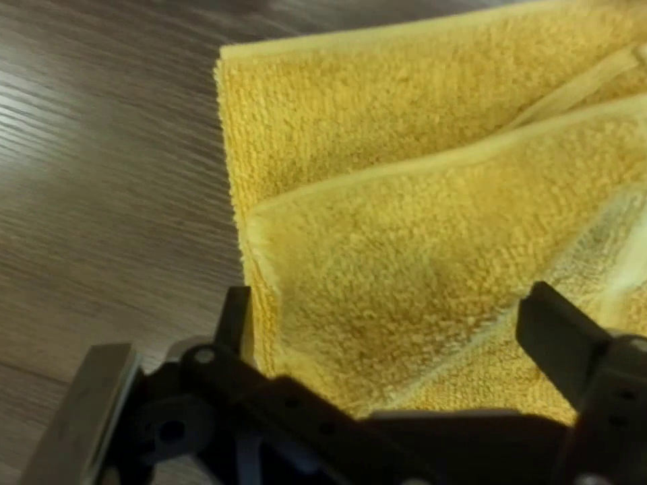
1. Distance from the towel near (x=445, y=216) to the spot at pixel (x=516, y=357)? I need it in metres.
I get 0.060 metres.
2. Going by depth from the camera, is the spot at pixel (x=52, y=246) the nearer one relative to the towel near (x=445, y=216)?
no
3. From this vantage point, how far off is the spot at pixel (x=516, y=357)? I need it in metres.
Approximately 0.187 metres.
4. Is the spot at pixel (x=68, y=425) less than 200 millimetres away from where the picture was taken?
yes
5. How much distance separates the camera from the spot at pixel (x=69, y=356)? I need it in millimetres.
Roughly 248 millimetres from the viewpoint.
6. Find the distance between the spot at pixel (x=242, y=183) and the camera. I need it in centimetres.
Close to 18.9 centimetres.
